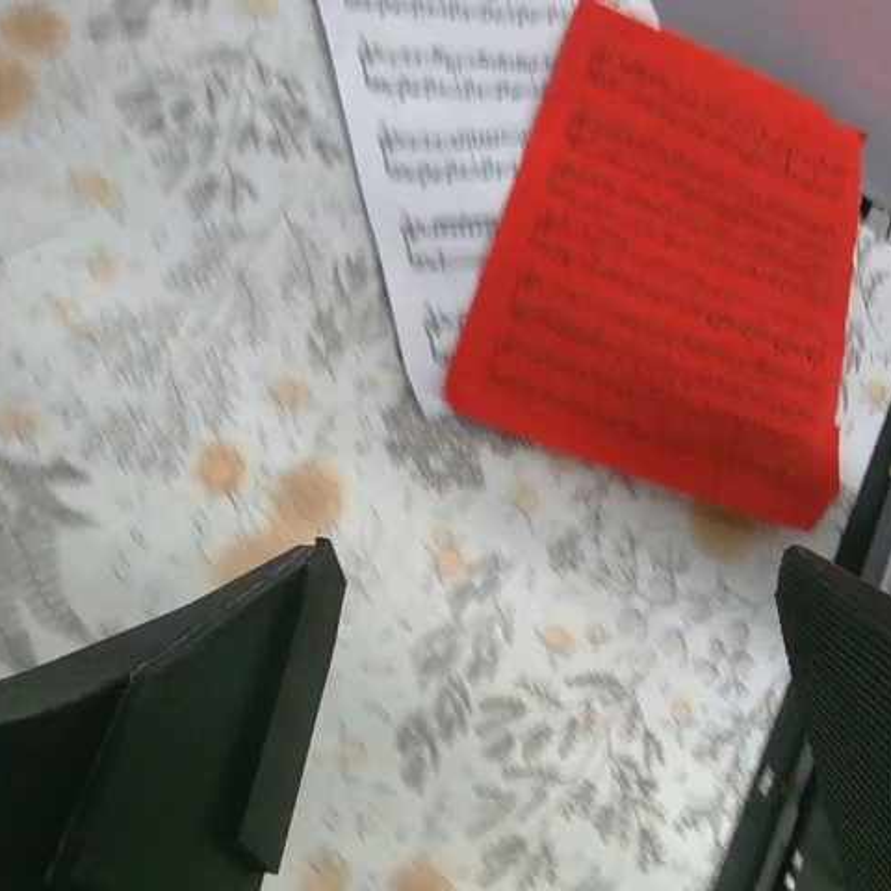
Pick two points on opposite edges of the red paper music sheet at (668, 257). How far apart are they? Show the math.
True size ~ 20.8 cm
Edges: (509, 202), (846, 319)
Size in the image = sqrt((846 - 509)**2 + (319 - 202)**2) = 357 px
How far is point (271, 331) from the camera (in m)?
0.37
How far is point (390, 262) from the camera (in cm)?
38.9
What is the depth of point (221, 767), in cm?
9.8
